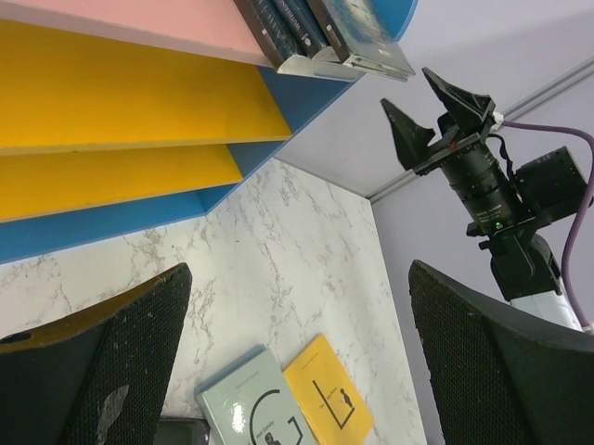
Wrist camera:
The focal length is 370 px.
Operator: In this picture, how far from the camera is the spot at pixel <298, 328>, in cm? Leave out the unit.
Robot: 74.8
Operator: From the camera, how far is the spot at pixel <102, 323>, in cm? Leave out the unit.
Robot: 8.7
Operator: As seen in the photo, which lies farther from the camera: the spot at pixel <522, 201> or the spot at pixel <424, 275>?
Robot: spot at pixel <522, 201>
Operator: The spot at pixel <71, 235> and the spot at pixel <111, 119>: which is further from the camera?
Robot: spot at pixel <71, 235>
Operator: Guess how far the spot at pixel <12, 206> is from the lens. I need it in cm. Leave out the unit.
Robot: 37.2
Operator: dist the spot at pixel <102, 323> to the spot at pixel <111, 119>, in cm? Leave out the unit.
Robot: 31.2
